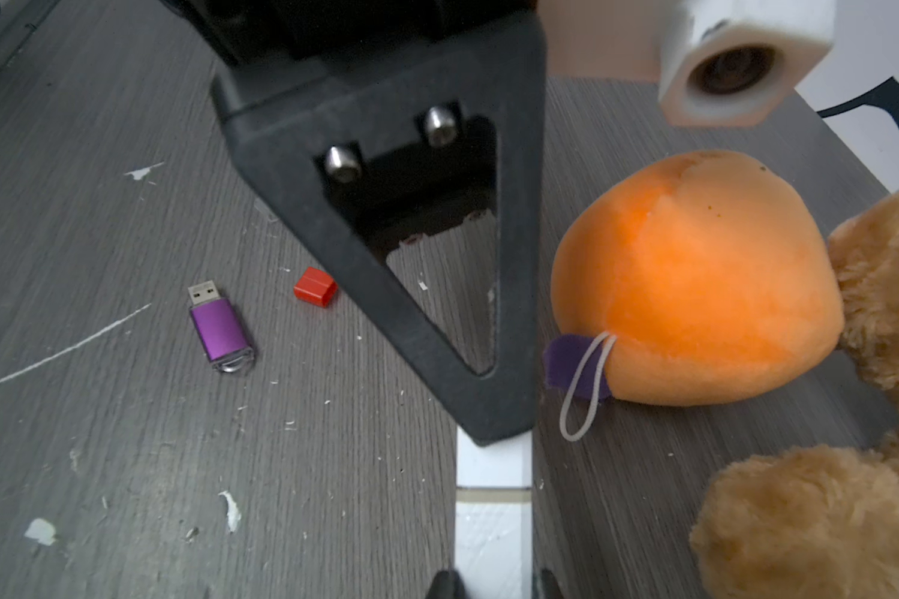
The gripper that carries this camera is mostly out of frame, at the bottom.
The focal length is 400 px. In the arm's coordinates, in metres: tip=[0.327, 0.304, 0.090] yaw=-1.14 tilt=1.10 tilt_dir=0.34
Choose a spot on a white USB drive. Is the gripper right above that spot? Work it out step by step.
White USB drive: at (492, 539)
Where the gripper would land: (500, 589)
Gap right in the image ≈ -0.004 m
Gap up in the image ≈ 0.008 m
Image right, in the arm's axes = (cos(yaw), sin(yaw)) = (cos(-1.14), sin(-1.14)) = (0.418, -0.909)
Image up, in the arm's axes = (-sin(yaw), cos(yaw)) = (0.909, 0.418)
Move = gap right × image right + gap up × image up = -0.004 × (0.418, -0.909) + 0.008 × (0.909, 0.418) = (0.006, 0.007) m
Target = tip + move = (0.327, 0.304) + (0.006, 0.007) = (0.333, 0.311) m
Length of the move = √(0.006² + 0.007²) = 0.009 m
Lined up (within 0.02 m)? 0.009 < 0.02, so yes
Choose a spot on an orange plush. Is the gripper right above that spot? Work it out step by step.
Orange plush: at (691, 277)
Where the gripper would land: (500, 589)
Gap right in the image ≈ 0.065 m
Gap up in the image ≈ 0.093 m
Image right, in the arm's axes = (cos(yaw), sin(yaw)) = (cos(-1.14), sin(-1.14)) = (0.418, -0.909)
Image up, in the arm's axes = (-sin(yaw), cos(yaw)) = (0.909, 0.418)
Move = gap right × image right + gap up × image up = 0.065 × (0.418, -0.909) + 0.093 × (0.909, 0.418) = (0.112, -0.020) m
Target = tip + move = (0.327, 0.304) + (0.112, -0.020) = (0.439, 0.284) m
Length of the move = √(0.112² + (-0.020)²) = 0.114 m
Lined up (within 0.02 m)? 0.114 ≥ 0.02, so no
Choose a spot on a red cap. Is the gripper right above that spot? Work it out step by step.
Red cap: at (315, 288)
Where the gripper would land: (500, 589)
Gap right in the image ≈ -0.087 m
Gap up in the image ≈ 0.135 m
Image right, in the arm's axes = (cos(yaw), sin(yaw)) = (cos(-1.14), sin(-1.14)) = (0.418, -0.909)
Image up, in the arm's axes = (-sin(yaw), cos(yaw)) = (0.909, 0.418)
Move = gap right × image right + gap up × image up = -0.087 × (0.418, -0.909) + 0.135 × (0.909, 0.418) = (0.086, 0.136) m
Target = tip + move = (0.327, 0.304) + (0.086, 0.136) = (0.413, 0.440) m
Length of the move = √(0.086² + 0.136²) = 0.161 m
Lined up (within 0.02 m)? 0.161 ≥ 0.02, so no
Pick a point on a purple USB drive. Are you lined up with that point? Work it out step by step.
Purple USB drive: at (220, 329)
Where the gripper would land: (500, 589)
Gap right in the image ≈ -0.122 m
Gap up in the image ≈ 0.106 m
Image right, in the arm's axes = (cos(yaw), sin(yaw)) = (cos(-1.14), sin(-1.14)) = (0.418, -0.909)
Image up, in the arm's axes = (-sin(yaw), cos(yaw)) = (0.909, 0.418)
Move = gap right × image right + gap up × image up = -0.122 × (0.418, -0.909) + 0.106 × (0.909, 0.418) = (0.045, 0.155) m
Target = tip + move = (0.327, 0.304) + (0.045, 0.155) = (0.372, 0.459) m
Length of the move = √(0.045² + 0.155²) = 0.161 m
Lined up (within 0.02 m)? 0.161 ≥ 0.02, so no
